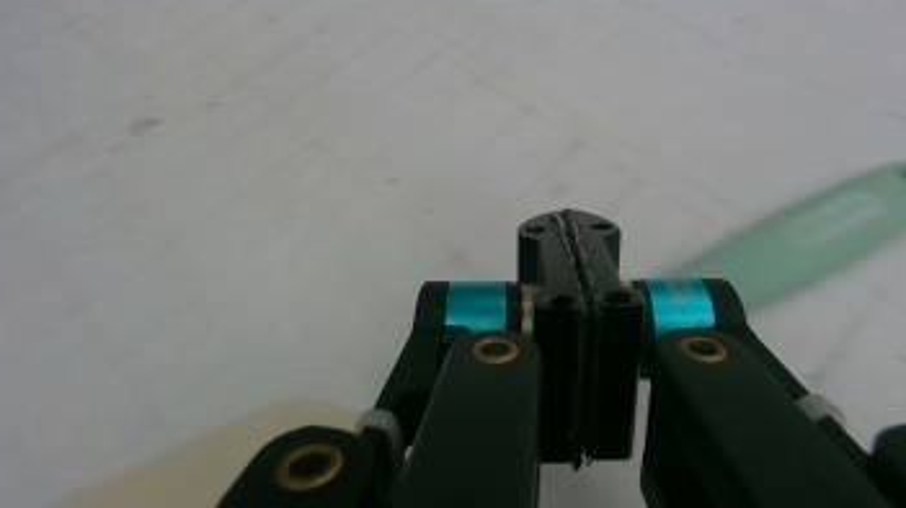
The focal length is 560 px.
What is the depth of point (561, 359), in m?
0.075
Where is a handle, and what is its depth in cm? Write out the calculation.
Position in the image: (835, 223)
Edge pixels: (800, 203), (835, 272)
Span in pixels = sqrt((835 - 800)^2 + (272 - 203)^2) = 77 px
Physical span ≈ 1.8 cm
Distance from the camera = focal length * physical span / span in pixels = 560 * 1.8 / 77 = 13.1 cm
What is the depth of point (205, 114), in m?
0.167
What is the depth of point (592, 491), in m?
0.101
